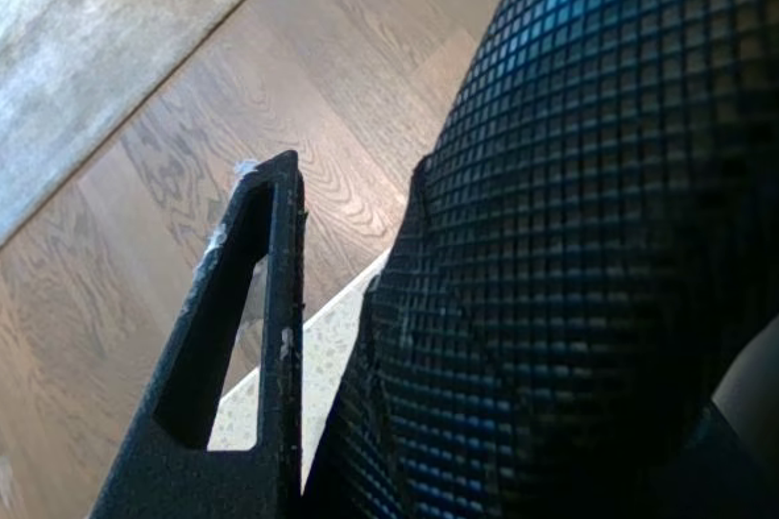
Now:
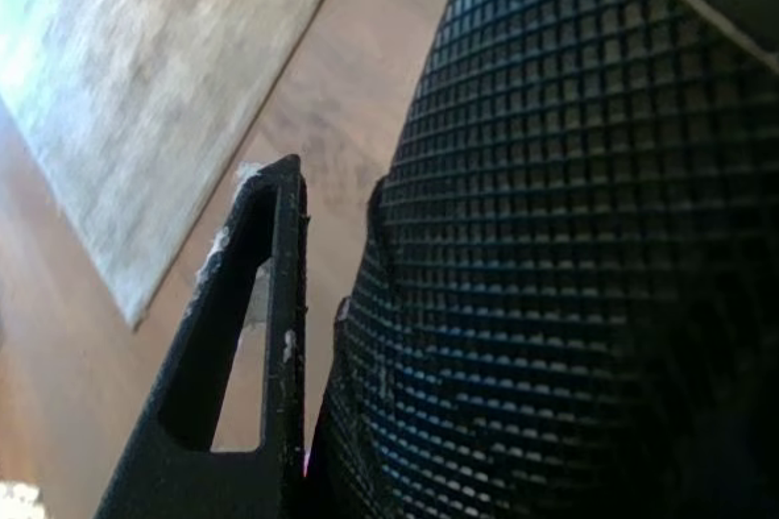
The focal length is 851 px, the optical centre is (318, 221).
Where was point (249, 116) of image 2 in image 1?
[112, 124]
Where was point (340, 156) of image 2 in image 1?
[196, 185]
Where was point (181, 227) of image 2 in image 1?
[13, 219]
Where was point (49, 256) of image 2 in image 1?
out of view
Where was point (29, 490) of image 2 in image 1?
out of view
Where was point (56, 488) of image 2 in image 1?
out of view
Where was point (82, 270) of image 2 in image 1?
out of view
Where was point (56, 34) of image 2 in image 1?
out of view
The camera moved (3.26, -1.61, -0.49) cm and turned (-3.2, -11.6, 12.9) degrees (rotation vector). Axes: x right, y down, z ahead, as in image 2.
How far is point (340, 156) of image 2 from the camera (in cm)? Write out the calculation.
Match in image 1: (196, 185)
Lens distortion: small
Without the rotation = (196, 185) rotated by (3.2, 11.6, -12.9) degrees = (357, 147)
Disparity in x = 357 - 340 = 17 px
Pixels from centre = 357 - 318 = 39 px
Depth = (focal length * move right - pixels from centre * move ahead) / disparity = (851 * 3.26 - 39 * (-0.49)) / 17 = (2774.26 - (-19.11)) / 17 = 2793.37 / 17 = 164.3 cm
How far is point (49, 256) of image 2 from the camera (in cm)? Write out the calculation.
Match in image 1: out of view, so can't triangulate
Estimated depth ~ 237.8 cm
